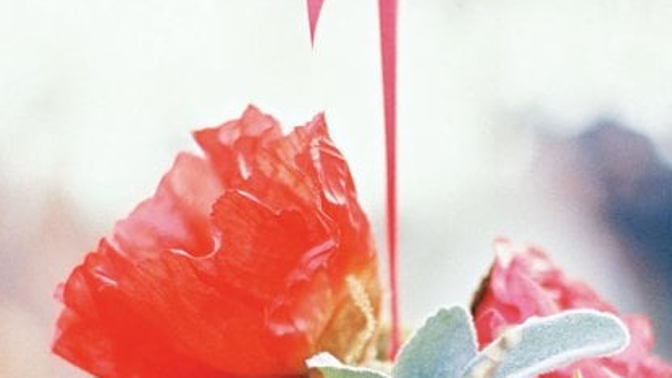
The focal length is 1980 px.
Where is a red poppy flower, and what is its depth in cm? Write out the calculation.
Position in the image: (228, 272)
Opposite edges: (96, 375), (351, 178)
Size in the image = √((351 - 96)² + (375 - 178)²) = 322 px
Physical size ≈ 8.0 cm
Distance = focal length × physical size / size in the image = 1980 × 8.0 / 322 = 49.2 cm
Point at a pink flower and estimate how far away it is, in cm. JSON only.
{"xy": [590, 375], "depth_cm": 50.7}
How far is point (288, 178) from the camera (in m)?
0.484
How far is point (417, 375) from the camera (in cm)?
49.0
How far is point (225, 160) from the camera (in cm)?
50.4
